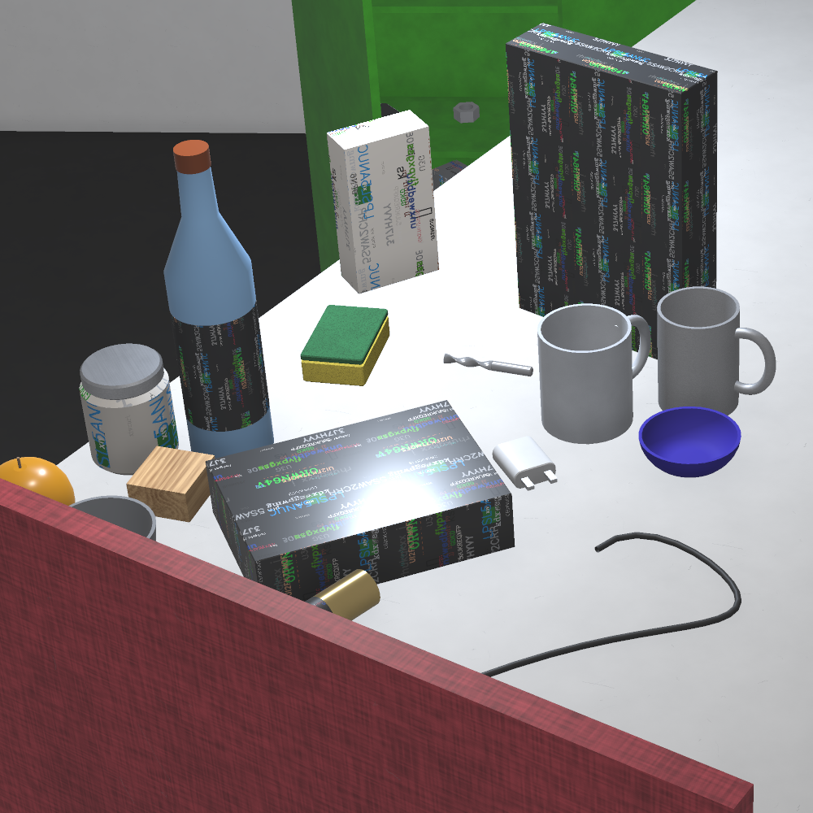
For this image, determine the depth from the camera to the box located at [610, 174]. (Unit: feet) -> That's 6.5 ft.
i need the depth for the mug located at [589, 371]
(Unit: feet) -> Depth: 6.3 ft.
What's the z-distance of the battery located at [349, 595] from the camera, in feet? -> Its depth is about 5.8 ft.
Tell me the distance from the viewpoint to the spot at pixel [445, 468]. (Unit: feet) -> Roughly 6.1 ft from the viewpoint.
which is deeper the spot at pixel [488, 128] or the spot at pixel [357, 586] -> The spot at pixel [488, 128] lies farther out.
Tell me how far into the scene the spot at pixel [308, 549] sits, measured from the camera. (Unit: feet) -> Close to 5.8 ft.
